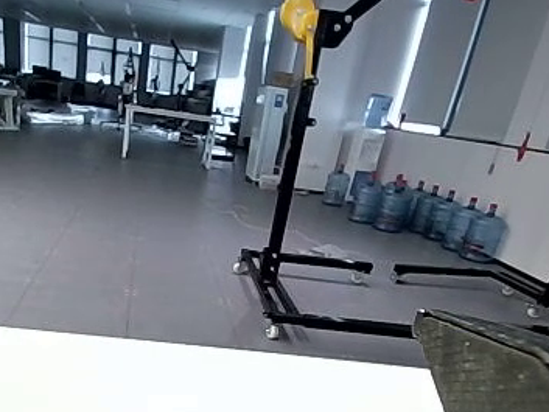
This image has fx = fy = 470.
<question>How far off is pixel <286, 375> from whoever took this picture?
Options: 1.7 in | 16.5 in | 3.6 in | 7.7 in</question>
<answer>16.5 in</answer>
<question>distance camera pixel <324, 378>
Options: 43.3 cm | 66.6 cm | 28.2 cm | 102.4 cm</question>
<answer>43.3 cm</answer>
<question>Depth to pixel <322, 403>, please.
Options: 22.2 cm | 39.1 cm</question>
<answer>39.1 cm</answer>
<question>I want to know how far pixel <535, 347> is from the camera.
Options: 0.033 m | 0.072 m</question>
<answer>0.072 m</answer>
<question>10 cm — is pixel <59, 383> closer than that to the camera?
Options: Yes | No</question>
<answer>No</answer>
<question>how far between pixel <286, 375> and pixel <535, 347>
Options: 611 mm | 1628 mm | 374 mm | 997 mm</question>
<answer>374 mm</answer>
